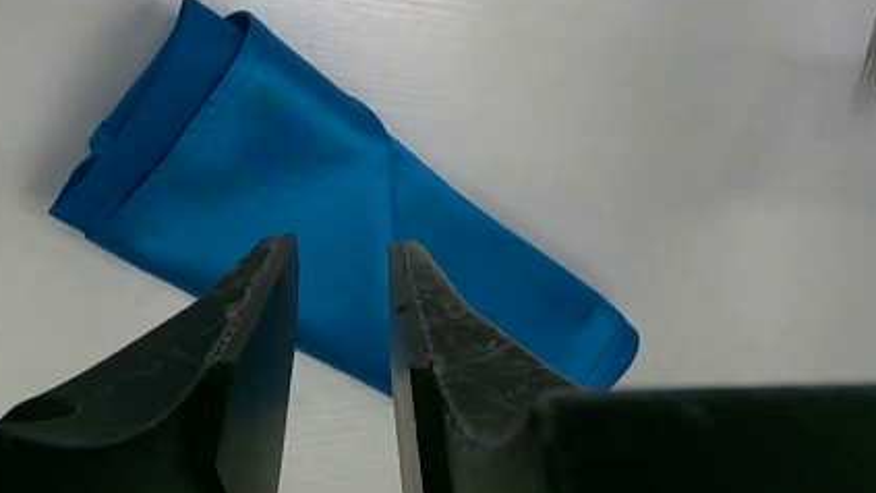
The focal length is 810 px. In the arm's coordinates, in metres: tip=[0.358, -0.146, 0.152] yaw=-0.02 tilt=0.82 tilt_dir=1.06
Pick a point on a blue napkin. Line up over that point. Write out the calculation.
Blue napkin: pixel (230, 148)
Spot straight below the gripper: (183, 156)
Offset right in the picture ≈ 0.016 m
Offset up in the picture ≈ 0.001 m
Picture right, in the arm's axes = (cos(yaw), sin(yaw)) = (cos(-0.02), sin(-0.02)) = (1.000, -0.020)
Picture up, in the arm's axes = (-sin(yaw), cos(yaw)) = (0.020, 1.000)
Move = offset right × picture right + offset up × picture up = 0.016 × (1.000, -0.020) + 0.001 × (0.020, 1.000) = (0.016, 0.001) m
New position = tip + move = (0.358, -0.146) + (0.016, 0.001) = (0.374, -0.145) m
Distance to move = √(0.016² + 0.001²) = 0.016 m
Lined up already (within 0.02 m)? 0.016 < 0.02, so yes
